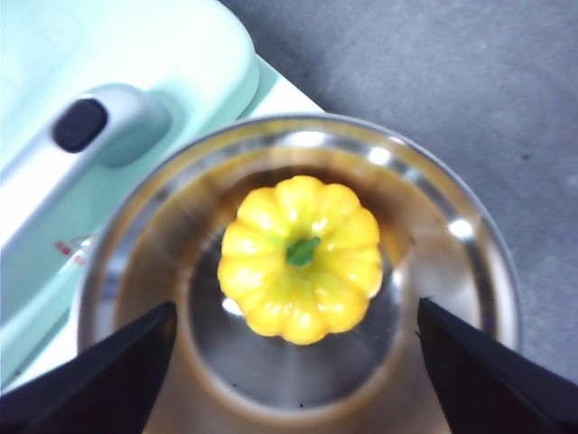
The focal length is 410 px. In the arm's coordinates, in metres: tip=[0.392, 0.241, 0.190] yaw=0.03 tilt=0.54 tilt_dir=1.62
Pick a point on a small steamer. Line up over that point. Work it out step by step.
Small steamer: at (452, 235)
Going straight down, the gripper lands at: (298, 304)
Error right in the image: about 0.057 m
Error up in the image: about 0.027 m
Image right, in the arm's axes = (cos(yaw), sin(yaw)) = (cos(0.03), sin(0.03)) = (1.000, 0.030)
Image up, in the arm's axes = (-sin(yaw), cos(yaw)) = (-0.030, 1.000)
Move = error right * image right + error up * image up = 0.057 * (1.000, 0.030) + 0.027 * (-0.030, 1.000) = (0.056, 0.029) m
New position = tip + move = (0.392, 0.241) + (0.056, 0.029) = (0.448, 0.270) m
Distance to move = sqrt(0.056^2 + 0.029^2) = 0.063 m
Lined up already (within 0.02 m)? 0.063 >= 0.02, so no
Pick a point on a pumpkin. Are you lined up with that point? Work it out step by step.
Pumpkin: at (300, 259)
Going straight down, the gripper lands at: (298, 304)
Error right in the image: about 0.001 m
Error up in the image: about 0.019 m
Image right, in the arm's axes = (cos(yaw), sin(yaw)) = (cos(0.03), sin(0.03)) = (1.000, 0.030)
Image up, in the arm's axes = (-sin(yaw), cos(yaw)) = (-0.030, 1.000)
Move = error right * image right + error up * image up = 0.001 * (1.000, 0.030) + 0.019 * (-0.030, 1.000) = (0.000, 0.019) m
New position = tip + move = (0.392, 0.241) + (0.000, 0.019) = (0.392, 0.260) m
Distance to move = sqrt(0.000^2 + 0.019^2) = 0.019 m
Lined up (within 0.02 m)? 0.019 < 0.02, so yes
